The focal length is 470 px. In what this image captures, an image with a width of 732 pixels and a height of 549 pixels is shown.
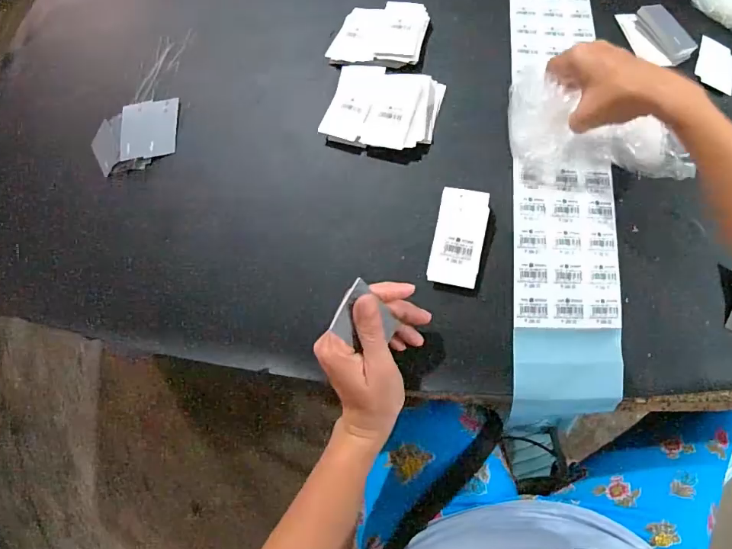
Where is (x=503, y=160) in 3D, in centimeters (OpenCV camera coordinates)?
(12.5, -10.7, 41.3)

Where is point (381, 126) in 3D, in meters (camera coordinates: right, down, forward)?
(0.011, -0.138, 0.426)

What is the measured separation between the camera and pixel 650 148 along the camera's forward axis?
1.179ft

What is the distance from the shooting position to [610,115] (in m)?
0.297

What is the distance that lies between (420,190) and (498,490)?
310 mm

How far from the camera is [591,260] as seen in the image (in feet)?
1.237

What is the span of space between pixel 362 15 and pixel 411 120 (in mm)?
155

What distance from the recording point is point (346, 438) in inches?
14.15

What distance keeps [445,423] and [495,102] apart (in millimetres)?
330

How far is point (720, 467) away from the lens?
0.396 m

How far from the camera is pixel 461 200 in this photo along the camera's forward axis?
39.5 centimetres

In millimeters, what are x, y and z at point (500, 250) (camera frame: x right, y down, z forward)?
(117, -21, 398)

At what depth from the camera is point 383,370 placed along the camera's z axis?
327mm

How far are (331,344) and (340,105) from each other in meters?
0.242

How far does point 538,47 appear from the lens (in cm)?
43.7

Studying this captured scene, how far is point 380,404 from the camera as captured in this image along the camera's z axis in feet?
1.100
